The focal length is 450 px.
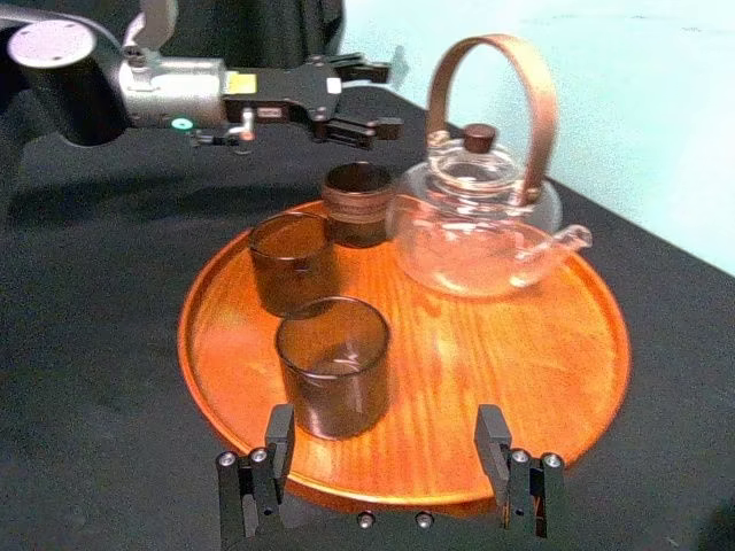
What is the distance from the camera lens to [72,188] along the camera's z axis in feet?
1.811

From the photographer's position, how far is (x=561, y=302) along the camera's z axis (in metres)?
0.366

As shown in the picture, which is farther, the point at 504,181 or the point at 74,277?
the point at 74,277

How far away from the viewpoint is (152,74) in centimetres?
36.1

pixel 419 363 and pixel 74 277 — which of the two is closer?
pixel 419 363

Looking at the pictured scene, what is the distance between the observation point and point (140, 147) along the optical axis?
0.653m

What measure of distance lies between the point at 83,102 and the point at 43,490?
28.0 centimetres

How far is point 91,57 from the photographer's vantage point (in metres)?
0.338

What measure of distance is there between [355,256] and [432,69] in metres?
0.455

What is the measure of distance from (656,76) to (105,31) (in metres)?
0.482

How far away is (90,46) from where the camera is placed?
13.30 inches

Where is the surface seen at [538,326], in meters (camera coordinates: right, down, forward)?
(0.128, 0.034, 0.344)

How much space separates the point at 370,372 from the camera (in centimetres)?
24.2

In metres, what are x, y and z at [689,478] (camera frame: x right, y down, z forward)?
(0.180, 0.110, 0.253)

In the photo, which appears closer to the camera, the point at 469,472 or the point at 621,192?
the point at 469,472

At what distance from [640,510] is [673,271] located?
24.5 centimetres

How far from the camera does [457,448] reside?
0.266 meters
